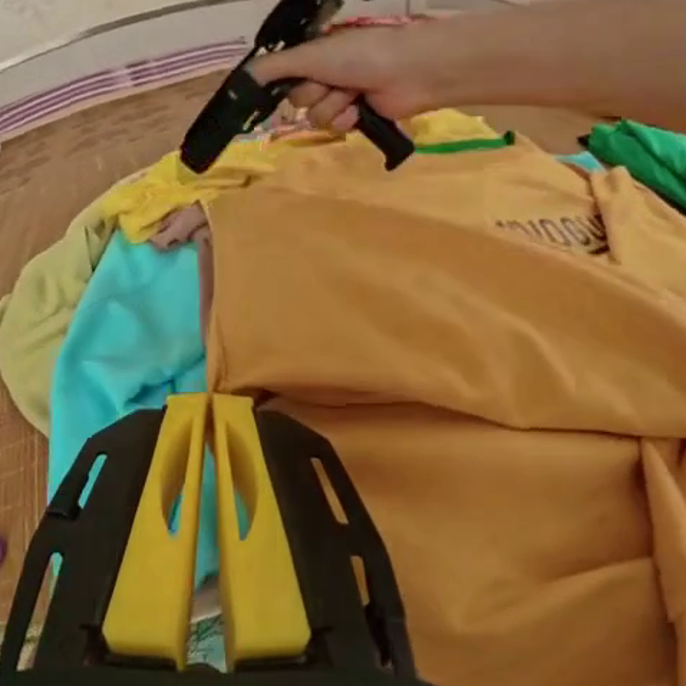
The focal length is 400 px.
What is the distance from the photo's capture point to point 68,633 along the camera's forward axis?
43 mm

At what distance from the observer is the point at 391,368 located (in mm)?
209

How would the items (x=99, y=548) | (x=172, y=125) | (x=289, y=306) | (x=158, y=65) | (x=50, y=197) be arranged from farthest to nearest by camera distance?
1. (x=158, y=65)
2. (x=172, y=125)
3. (x=50, y=197)
4. (x=289, y=306)
5. (x=99, y=548)

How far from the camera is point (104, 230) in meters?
0.382

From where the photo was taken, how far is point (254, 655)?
5.3 centimetres

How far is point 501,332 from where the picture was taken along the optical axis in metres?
0.229

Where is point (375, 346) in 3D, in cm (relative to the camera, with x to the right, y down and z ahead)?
(1.7, 0.2, 21.6)

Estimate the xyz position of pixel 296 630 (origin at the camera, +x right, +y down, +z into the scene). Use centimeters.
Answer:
(-0.5, 4.8, 5.8)

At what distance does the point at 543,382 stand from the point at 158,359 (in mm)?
230

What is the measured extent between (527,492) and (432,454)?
0.052m

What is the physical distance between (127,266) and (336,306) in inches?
8.75

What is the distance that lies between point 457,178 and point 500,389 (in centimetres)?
27.9

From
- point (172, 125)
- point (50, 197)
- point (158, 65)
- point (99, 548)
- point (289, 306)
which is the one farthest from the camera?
point (158, 65)

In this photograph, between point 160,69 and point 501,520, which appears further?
point 160,69

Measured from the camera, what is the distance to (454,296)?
242 mm

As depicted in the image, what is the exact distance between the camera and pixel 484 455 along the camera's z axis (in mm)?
192

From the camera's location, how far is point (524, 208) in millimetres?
376

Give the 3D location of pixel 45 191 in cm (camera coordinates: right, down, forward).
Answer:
(-57.6, -33.9, 64.5)

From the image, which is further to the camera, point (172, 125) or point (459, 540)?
point (172, 125)

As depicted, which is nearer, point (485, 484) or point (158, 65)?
point (485, 484)

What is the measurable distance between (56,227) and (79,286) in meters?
0.296

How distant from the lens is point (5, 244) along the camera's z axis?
18.80 inches

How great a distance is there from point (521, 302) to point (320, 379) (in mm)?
140
